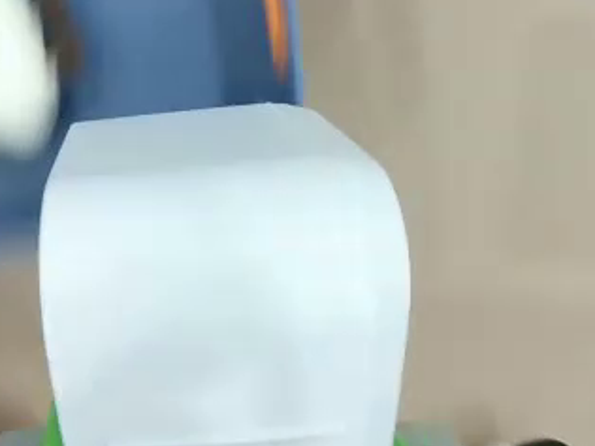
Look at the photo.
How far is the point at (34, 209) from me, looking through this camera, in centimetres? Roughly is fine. 38
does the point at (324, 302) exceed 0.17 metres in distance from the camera No
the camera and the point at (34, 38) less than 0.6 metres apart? Yes
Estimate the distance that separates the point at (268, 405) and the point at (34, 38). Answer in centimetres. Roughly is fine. 30
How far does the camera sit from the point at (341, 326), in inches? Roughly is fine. 3
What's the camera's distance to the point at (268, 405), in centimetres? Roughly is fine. 9
